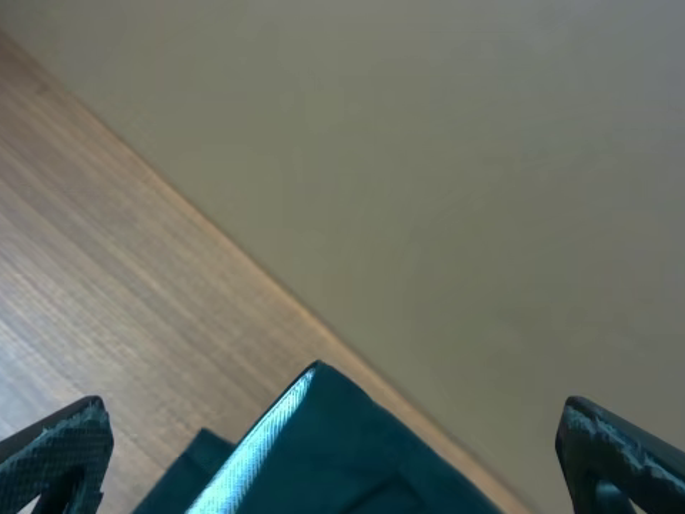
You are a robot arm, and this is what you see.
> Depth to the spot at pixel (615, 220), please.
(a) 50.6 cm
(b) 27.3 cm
(b)
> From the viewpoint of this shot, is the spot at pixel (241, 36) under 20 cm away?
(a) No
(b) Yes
(a)
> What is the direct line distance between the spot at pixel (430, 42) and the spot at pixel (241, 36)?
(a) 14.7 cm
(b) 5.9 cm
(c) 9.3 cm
(a)
